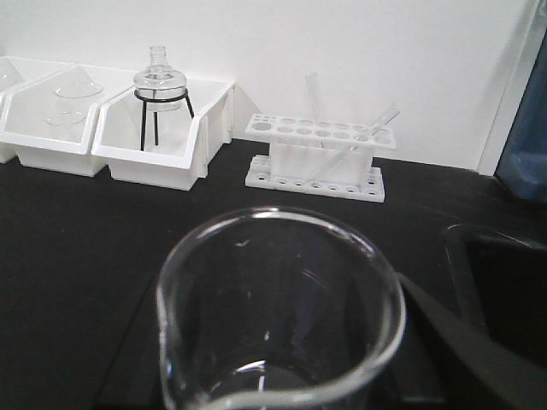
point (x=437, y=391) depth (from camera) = 8.0cm
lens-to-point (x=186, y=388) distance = 9.2cm
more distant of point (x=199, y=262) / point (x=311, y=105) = Point (x=311, y=105)
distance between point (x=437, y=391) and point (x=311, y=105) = 70.6cm
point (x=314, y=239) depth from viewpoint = 12.4cm
